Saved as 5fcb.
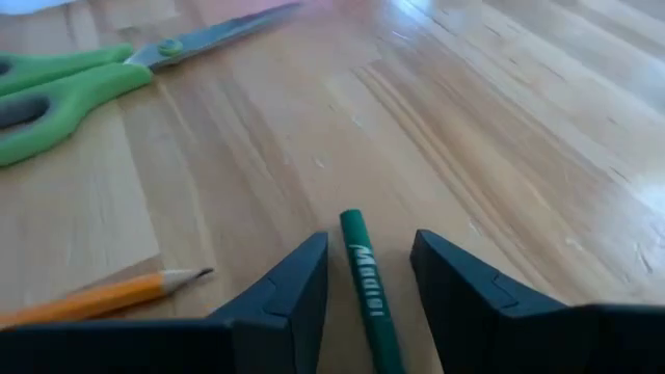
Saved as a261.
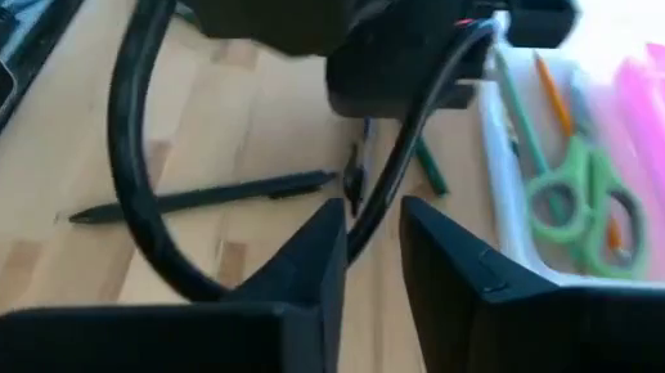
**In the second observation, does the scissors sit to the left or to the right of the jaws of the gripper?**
Right

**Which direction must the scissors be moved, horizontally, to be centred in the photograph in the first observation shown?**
Right

